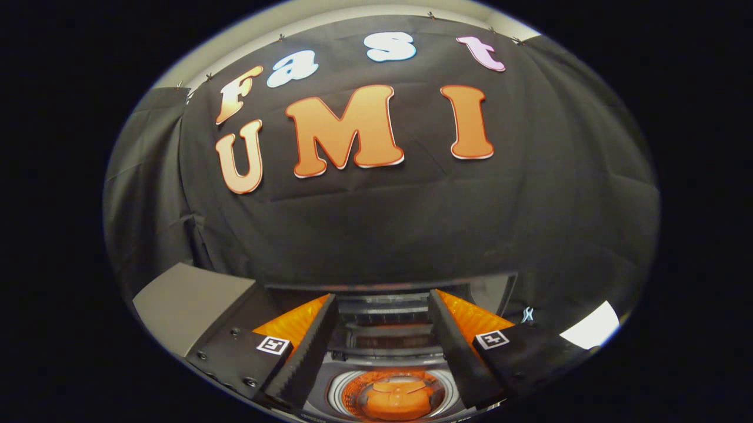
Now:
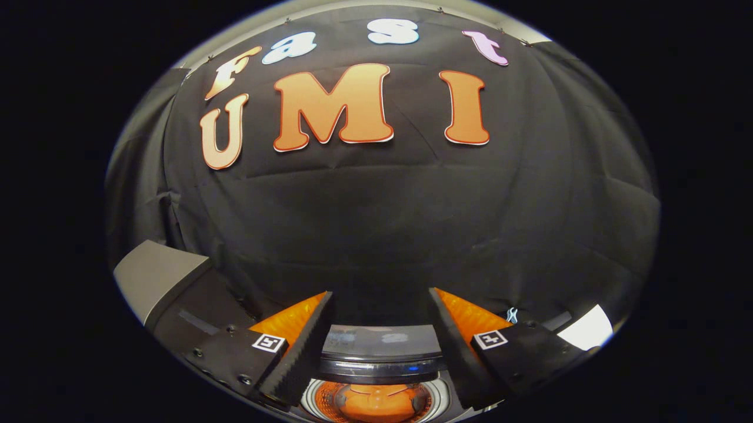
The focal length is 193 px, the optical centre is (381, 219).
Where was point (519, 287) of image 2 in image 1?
[534, 287]
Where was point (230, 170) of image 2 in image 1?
[254, 194]
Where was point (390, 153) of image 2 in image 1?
[402, 172]
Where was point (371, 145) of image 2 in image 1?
[384, 168]
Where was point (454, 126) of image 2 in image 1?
[459, 142]
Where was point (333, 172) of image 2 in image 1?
[352, 194]
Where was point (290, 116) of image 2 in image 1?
[306, 142]
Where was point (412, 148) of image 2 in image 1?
[422, 166]
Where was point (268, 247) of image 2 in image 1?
[295, 262]
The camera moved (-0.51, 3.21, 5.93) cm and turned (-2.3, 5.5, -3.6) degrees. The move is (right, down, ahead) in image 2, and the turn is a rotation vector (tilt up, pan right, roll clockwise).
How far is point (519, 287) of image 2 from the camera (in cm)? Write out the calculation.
In image 1: (534, 287)
Lens distortion: too large to triangulate
Depth by eye ~ 76.0 cm
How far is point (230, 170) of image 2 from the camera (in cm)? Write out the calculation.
In image 1: (254, 194)
Lens distortion: too large to triangulate
Depth by eye ~ 53.6 cm
